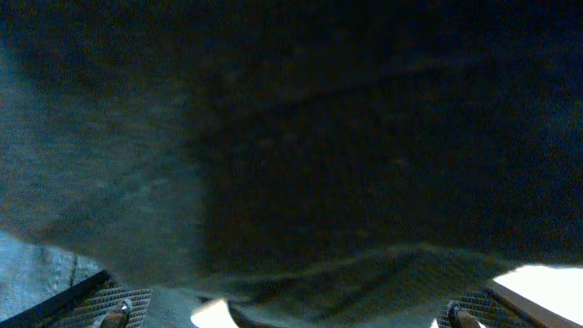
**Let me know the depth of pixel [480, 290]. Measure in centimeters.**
7.0

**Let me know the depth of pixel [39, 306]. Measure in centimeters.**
6.0

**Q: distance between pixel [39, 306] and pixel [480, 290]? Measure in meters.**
0.098

